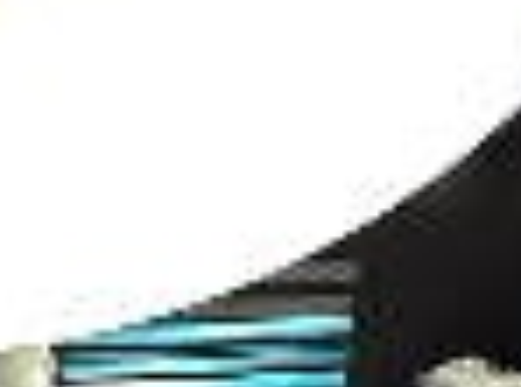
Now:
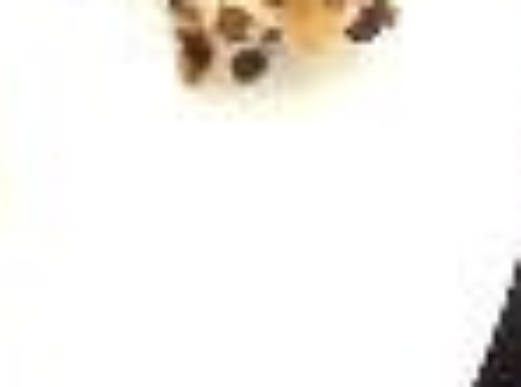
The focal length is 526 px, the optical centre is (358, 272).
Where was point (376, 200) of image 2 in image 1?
out of view
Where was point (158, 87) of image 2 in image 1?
out of view
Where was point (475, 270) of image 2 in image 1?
out of view
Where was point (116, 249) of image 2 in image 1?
out of view
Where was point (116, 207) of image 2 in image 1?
out of view
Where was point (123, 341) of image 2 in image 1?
out of view
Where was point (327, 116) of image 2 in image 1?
out of view
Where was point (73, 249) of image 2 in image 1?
out of view
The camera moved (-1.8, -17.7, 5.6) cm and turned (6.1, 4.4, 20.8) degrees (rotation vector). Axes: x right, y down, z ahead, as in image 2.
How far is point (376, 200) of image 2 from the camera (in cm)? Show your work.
Match in image 1: out of view, so can't triangulate
Depth by eye ≈ 25.9 cm
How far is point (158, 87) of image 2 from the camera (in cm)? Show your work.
Match in image 1: out of view, so can't triangulate
Depth by eye ≈ 21.2 cm
